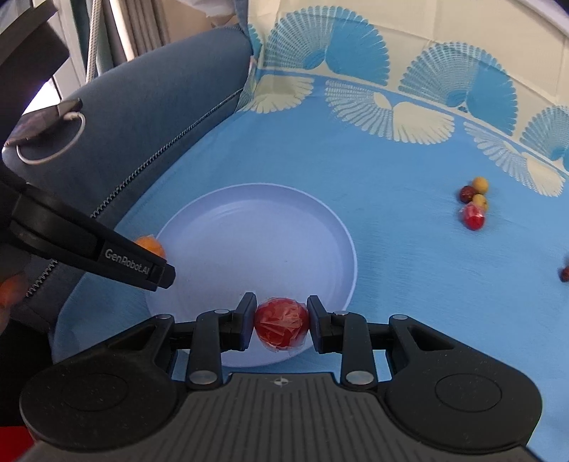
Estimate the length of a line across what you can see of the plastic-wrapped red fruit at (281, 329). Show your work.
True size ≈ 2.7 cm
Edges: (281, 297), (281, 350)
Size in the image = 350 − 297 = 53 px
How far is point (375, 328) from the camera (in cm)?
9.1
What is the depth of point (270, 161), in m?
0.372
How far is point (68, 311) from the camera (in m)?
0.212
